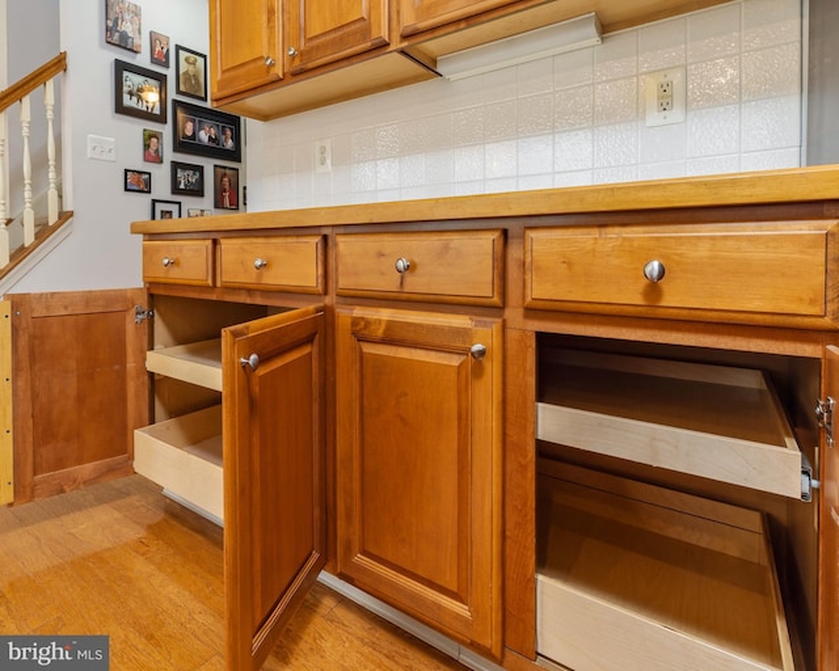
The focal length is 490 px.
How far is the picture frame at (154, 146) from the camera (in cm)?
270.0
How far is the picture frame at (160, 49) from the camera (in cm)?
269.3
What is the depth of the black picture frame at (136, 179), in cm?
263.8
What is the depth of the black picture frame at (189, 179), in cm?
295.1
